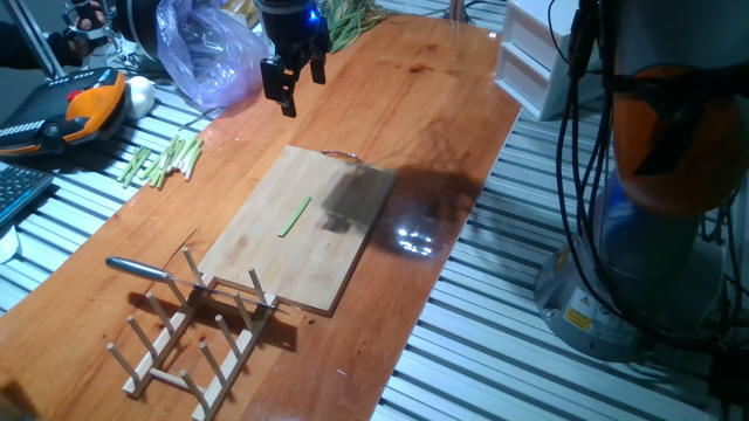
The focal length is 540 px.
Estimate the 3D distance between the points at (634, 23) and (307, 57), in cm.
45.8
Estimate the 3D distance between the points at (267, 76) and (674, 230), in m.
0.532
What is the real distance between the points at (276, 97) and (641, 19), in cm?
47.1
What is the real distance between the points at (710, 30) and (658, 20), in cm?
4.1
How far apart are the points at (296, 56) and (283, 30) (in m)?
0.051
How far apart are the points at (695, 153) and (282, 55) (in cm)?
51.8
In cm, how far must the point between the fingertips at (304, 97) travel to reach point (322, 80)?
4.4
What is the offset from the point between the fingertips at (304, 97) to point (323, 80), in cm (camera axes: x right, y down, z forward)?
2.8, -3.1, 1.6
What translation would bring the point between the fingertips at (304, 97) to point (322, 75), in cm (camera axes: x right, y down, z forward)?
2.7, -3.7, 1.0
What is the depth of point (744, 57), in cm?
45.0
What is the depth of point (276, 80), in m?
0.737
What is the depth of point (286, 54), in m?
0.741
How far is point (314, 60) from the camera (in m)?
0.838
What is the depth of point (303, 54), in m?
0.762
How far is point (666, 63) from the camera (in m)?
0.466
